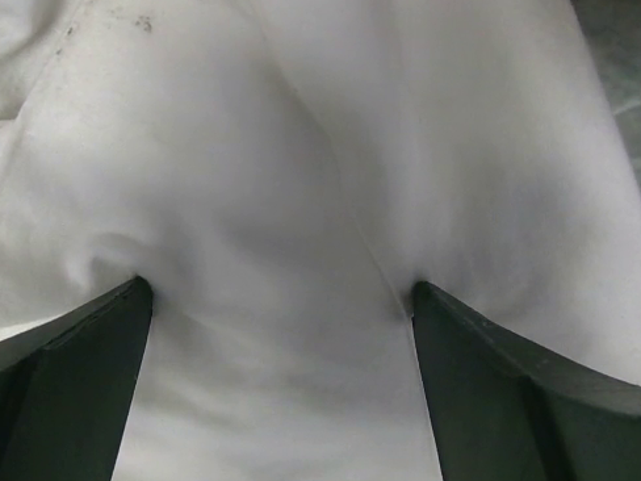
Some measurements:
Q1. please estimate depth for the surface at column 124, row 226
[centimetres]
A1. It's 13.4 centimetres away.

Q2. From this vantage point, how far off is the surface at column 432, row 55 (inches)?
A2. That's 4.9 inches.

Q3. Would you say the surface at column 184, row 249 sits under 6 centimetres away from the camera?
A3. No

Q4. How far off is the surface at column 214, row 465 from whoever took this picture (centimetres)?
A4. 17.1 centimetres from the camera.

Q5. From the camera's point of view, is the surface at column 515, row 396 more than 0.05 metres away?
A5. Yes

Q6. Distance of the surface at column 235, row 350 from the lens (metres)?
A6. 0.153 metres from the camera.

